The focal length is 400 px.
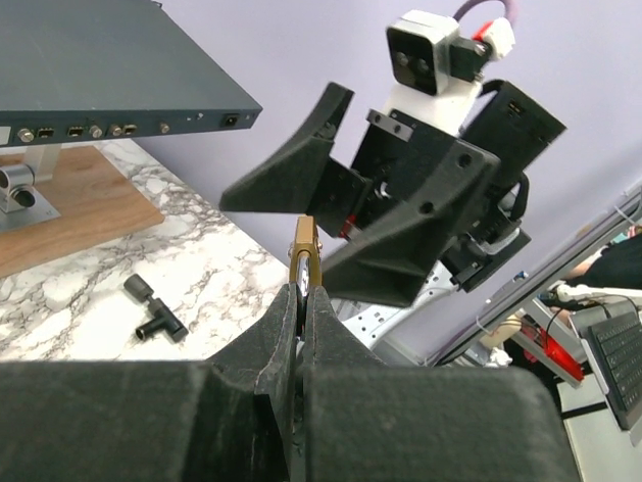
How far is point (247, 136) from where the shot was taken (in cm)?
86.7

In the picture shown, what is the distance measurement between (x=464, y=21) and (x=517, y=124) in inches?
19.30

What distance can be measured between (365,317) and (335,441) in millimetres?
587

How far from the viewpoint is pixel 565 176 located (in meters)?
0.708

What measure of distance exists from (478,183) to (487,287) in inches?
26.87

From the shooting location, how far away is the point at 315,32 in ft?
2.433

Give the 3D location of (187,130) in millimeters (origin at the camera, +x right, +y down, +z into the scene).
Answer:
(-181, -150, 540)

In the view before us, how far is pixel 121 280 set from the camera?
65.1 centimetres

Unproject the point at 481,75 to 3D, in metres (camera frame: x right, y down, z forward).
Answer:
(0.098, -0.102, 0.244)

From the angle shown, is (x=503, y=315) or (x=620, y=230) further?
(x=503, y=315)

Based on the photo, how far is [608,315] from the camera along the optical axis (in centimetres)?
69.6

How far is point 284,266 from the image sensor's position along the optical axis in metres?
0.921

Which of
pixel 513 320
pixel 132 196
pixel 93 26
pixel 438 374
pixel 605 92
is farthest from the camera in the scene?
pixel 513 320

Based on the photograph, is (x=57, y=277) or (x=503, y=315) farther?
(x=503, y=315)

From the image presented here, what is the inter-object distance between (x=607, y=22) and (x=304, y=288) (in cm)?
73.4

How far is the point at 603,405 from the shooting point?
4.887 feet

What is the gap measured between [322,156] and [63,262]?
0.517 meters

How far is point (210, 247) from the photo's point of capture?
0.823 metres

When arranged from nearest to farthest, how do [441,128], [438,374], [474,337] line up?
[438,374]
[441,128]
[474,337]

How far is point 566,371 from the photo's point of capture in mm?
1331

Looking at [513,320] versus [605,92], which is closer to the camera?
[605,92]

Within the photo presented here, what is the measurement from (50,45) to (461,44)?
1.429ft

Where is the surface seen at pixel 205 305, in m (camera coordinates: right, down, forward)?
(-0.205, 0.115, 0.710)
